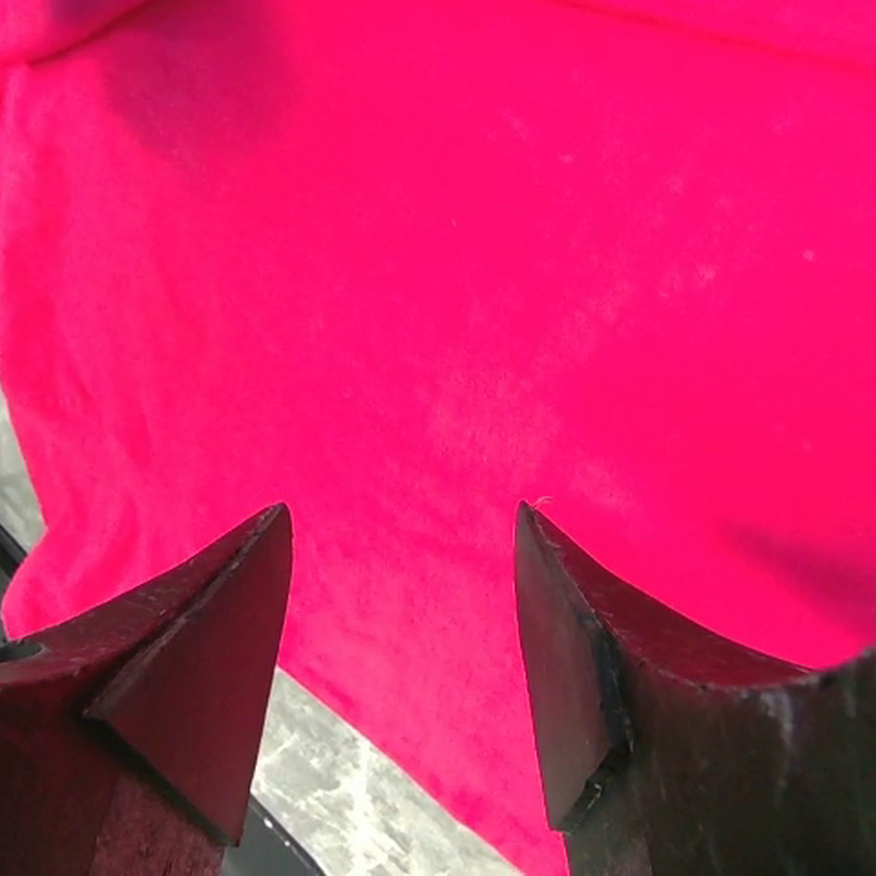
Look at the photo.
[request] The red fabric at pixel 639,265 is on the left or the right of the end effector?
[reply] right
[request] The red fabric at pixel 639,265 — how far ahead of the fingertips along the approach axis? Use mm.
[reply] 61
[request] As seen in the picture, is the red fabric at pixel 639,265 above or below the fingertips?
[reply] above
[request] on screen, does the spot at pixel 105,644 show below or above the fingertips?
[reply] below
